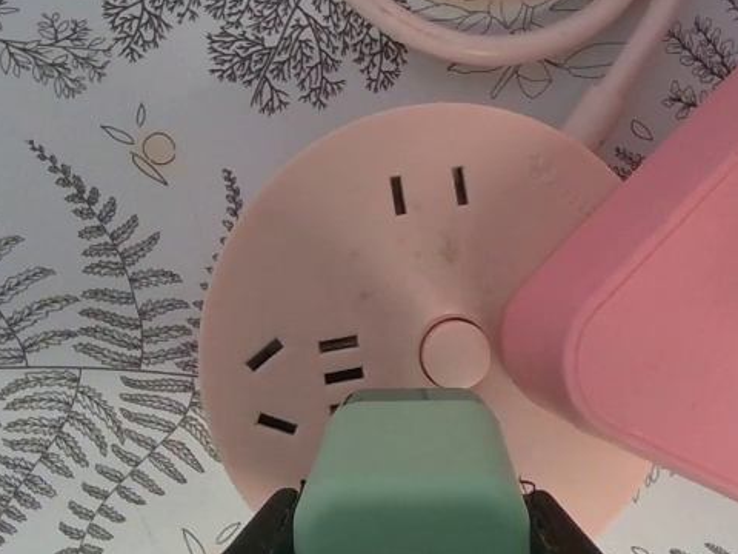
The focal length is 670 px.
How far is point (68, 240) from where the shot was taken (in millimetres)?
153

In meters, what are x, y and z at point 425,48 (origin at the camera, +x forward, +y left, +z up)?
(0.159, -0.014, 0.054)

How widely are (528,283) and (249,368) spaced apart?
55 millimetres

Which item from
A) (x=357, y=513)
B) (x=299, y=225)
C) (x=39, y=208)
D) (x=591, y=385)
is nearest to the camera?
(x=357, y=513)

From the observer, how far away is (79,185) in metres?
0.153

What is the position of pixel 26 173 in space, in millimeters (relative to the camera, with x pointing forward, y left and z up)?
(152, 76, 23)

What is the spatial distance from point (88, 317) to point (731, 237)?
0.435ft

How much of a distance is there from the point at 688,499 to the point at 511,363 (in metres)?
0.085

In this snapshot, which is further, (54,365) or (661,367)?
(54,365)

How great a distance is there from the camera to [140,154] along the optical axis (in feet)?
0.506

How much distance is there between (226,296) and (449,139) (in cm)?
5.1

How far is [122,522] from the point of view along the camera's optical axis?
0.509ft

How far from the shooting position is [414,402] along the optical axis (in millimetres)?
101

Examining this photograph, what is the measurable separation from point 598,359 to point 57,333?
0.386 feet

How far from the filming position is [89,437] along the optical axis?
15.4 centimetres

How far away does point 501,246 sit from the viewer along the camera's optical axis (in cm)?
12.9

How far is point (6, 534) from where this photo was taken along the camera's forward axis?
0.153 meters

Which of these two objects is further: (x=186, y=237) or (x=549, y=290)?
(x=186, y=237)

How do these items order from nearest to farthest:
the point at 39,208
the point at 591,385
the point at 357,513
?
1. the point at 357,513
2. the point at 591,385
3. the point at 39,208

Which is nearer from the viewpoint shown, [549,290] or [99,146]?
[549,290]

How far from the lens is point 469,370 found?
126 mm

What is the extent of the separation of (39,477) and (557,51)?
0.516ft

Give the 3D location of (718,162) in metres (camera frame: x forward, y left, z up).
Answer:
(0.105, -0.057, 0.019)
